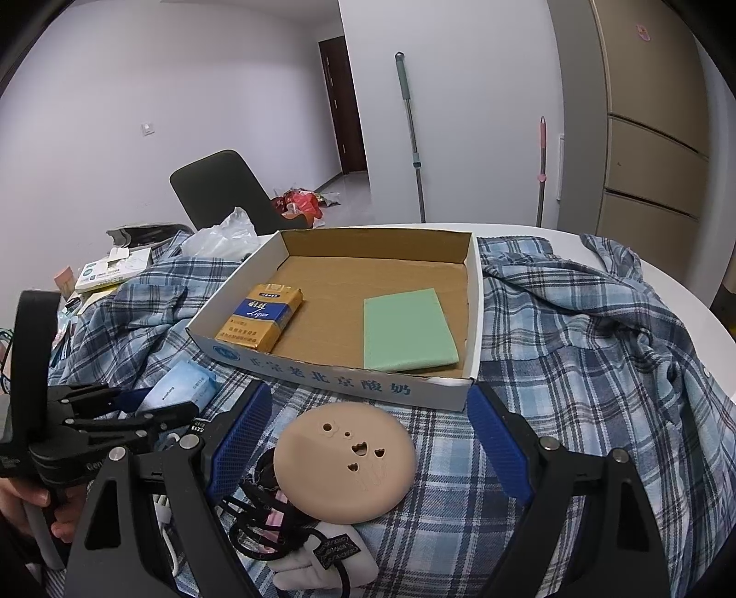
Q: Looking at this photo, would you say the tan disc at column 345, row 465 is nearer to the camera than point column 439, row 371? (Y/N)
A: Y.
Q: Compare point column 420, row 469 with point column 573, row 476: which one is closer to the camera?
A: Point column 573, row 476 is nearer the lens.
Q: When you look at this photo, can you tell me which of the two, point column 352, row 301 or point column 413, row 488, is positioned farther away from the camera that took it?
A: That's point column 352, row 301.
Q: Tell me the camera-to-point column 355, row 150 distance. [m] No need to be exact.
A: 3.60 meters from the camera.
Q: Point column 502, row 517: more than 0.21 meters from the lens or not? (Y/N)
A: N.
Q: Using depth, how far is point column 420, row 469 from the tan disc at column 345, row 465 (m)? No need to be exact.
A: Around 0.05 meters, point to point.
